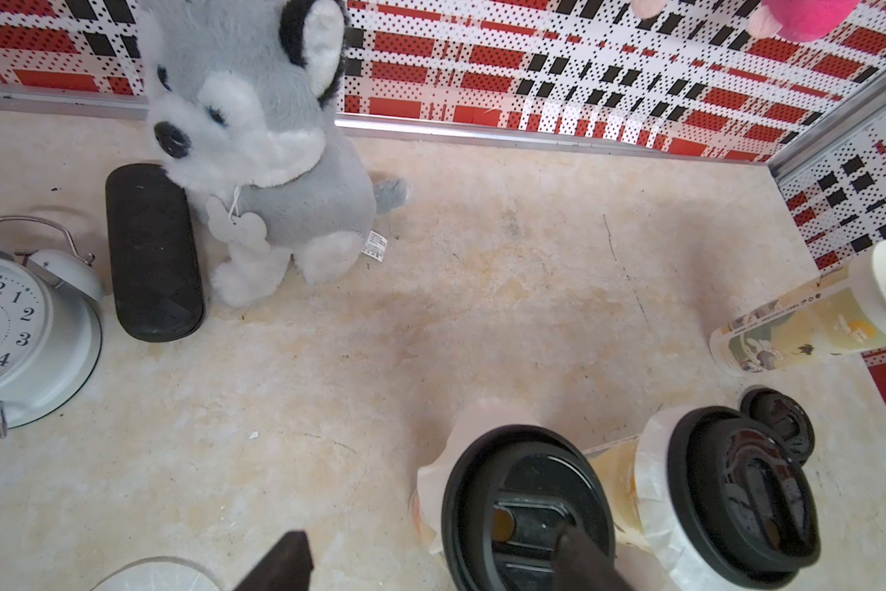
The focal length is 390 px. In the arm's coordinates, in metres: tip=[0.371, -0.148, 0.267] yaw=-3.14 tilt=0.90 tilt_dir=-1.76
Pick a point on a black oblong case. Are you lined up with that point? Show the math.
Black oblong case: at (152, 254)
Going straight down, the gripper lands at: (359, 522)
Offset right in the picture ~ -0.188 m
Offset up in the picture ~ 0.193 m
Picture right, in the arm's axes = (cos(yaw), sin(yaw)) = (cos(-3.14), sin(-3.14)) = (-1.000, -0.002)
Picture up, in the arm's axes = (-sin(yaw), cos(yaw)) = (0.002, -1.000)
Move = offset right * picture right + offset up * picture up = -0.188 * (-1.000, -0.002) + 0.193 * (0.002, -1.000) = (0.188, -0.193) m
Target = tip + move = (0.371, -0.148) + (0.188, -0.193) = (0.559, -0.341) m
Distance to move = sqrt(0.188**2 + (-0.193)**2) = 0.269 m
Lined up (within 0.02 m)? 0.269 >= 0.02, so no
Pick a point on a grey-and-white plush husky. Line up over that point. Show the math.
Grey-and-white plush husky: at (256, 141)
Going straight down, the gripper lands at: (359, 522)
Offset right in the picture ~ -0.086 m
Offset up in the picture ~ 0.197 m
Picture right, in the arm's axes = (cos(yaw), sin(yaw)) = (cos(-3.14), sin(-3.14)) = (-1.000, -0.002)
Picture up, in the arm's axes = (-sin(yaw), cos(yaw)) = (0.002, -1.000)
Move = offset right * picture right + offset up * picture up = -0.086 * (-1.000, -0.002) + 0.197 * (0.002, -1.000) = (0.086, -0.197) m
Target = tip + move = (0.371, -0.148) + (0.086, -0.197) = (0.457, -0.345) m
Distance to move = sqrt(0.086**2 + (-0.197)**2) = 0.215 m
Already lined up (within 0.02 m)? 0.215 >= 0.02, so no
